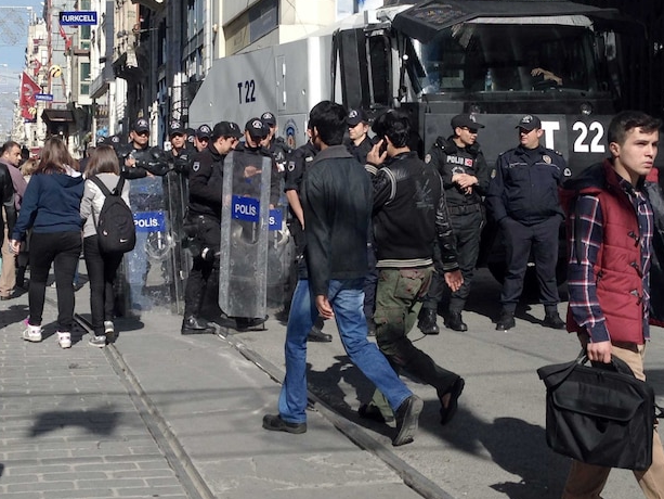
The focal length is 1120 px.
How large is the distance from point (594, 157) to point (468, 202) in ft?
5.87

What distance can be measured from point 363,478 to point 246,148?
205 inches

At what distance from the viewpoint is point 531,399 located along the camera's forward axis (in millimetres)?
7629

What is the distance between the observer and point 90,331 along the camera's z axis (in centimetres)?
1065

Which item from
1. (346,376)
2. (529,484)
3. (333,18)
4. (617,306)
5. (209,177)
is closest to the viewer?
(617,306)

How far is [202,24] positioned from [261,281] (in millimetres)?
26548

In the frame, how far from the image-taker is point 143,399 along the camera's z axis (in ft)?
25.1

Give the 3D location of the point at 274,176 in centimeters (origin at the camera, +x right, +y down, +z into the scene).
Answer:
(-56, -71, 1079)

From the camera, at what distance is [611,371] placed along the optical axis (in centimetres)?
475

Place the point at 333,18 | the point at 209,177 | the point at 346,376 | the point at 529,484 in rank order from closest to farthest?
1. the point at 529,484
2. the point at 346,376
3. the point at 209,177
4. the point at 333,18

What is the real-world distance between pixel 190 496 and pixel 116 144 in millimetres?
7920

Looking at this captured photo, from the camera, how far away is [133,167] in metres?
11.4

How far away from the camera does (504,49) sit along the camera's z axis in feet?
38.5

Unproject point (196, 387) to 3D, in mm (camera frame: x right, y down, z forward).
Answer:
(-978, 998, 8029)

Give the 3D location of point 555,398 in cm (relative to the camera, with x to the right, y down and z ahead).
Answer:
(94, 63, 476)

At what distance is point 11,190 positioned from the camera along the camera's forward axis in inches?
422

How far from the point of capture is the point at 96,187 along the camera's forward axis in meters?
9.64

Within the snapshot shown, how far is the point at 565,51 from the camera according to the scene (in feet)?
39.4

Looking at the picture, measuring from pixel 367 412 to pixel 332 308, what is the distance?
37.2 inches

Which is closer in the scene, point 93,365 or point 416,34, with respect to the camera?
point 93,365

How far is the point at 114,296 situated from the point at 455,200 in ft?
11.3

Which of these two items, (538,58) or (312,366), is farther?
(538,58)
